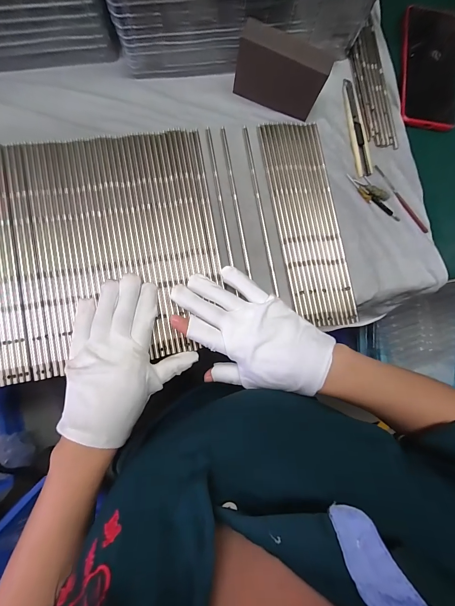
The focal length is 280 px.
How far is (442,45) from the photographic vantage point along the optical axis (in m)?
0.450

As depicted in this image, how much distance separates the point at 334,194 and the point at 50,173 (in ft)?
1.077

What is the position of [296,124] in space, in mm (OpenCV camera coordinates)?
(86, -222, 354)

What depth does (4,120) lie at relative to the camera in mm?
316

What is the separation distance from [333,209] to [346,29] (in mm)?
206

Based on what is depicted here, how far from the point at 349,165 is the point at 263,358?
10.53 inches

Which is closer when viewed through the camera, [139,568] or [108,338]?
[139,568]

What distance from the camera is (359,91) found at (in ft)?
1.177

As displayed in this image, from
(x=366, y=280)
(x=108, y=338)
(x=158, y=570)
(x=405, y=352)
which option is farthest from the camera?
(x=405, y=352)

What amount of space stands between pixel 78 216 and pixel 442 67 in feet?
1.988

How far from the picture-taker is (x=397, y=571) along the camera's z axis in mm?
134

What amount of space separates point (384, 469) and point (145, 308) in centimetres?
24.7

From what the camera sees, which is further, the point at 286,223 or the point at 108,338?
the point at 286,223

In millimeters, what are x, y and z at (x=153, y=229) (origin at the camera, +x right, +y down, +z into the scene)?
(-83, -83, 322)

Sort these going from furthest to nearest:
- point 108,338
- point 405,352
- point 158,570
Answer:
point 405,352 > point 108,338 > point 158,570

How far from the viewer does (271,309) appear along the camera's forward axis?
0.973ft

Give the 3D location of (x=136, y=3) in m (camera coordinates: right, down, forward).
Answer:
(-0.083, -0.274, 0.260)

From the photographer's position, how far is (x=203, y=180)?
33.6 cm

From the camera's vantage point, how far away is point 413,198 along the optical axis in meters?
0.368

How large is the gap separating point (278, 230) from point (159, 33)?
23.7 cm

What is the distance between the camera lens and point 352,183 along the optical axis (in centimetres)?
35.6

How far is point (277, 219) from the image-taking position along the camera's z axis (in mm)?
342

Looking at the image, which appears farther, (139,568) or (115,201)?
(115,201)
